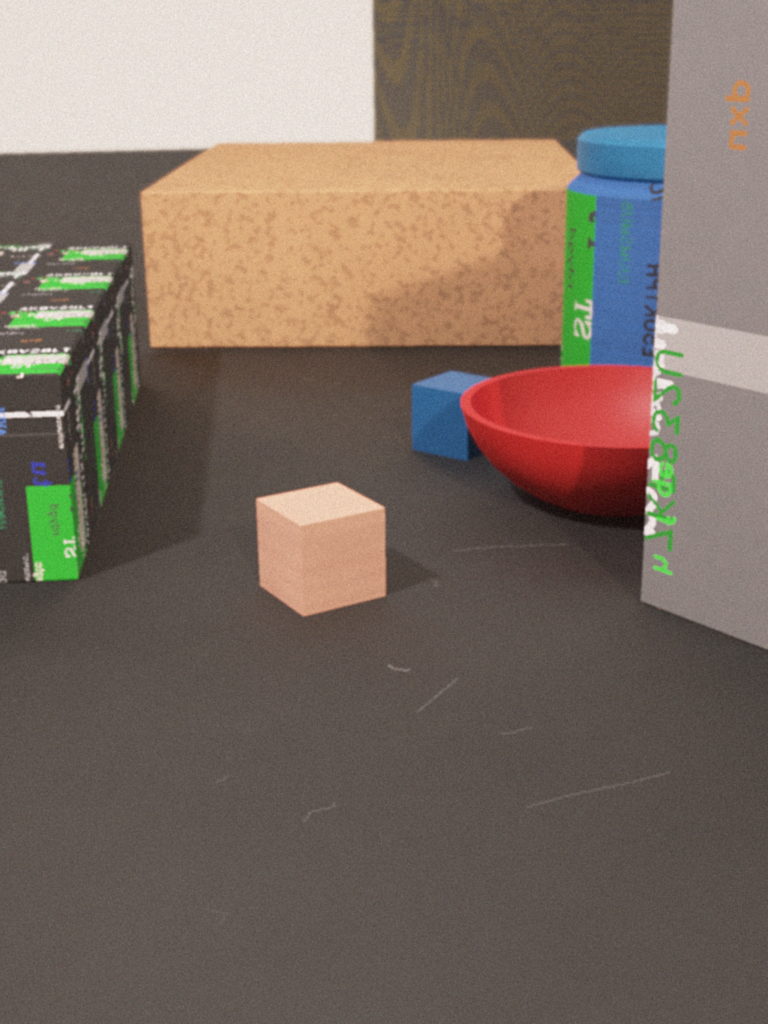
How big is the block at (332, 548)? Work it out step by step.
Physical size ≈ 3.4 cm
Edge pixels: (259, 552), (384, 546)
Apparent size = √((384 − 259)² + (552 − 546)²) = 125 px
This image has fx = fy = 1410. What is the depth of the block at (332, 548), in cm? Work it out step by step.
Distance = focal length × physical size / apparent size = 1410 × 3.4 / 125 = 38.4 cm
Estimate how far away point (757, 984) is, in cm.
22.7
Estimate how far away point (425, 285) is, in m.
0.646
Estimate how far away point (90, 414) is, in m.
0.431
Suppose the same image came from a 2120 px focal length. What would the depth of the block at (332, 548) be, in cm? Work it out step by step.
Distance = focal length × physical size / apparent size = 2120 × 3.4 / 125 = 57.7 cm
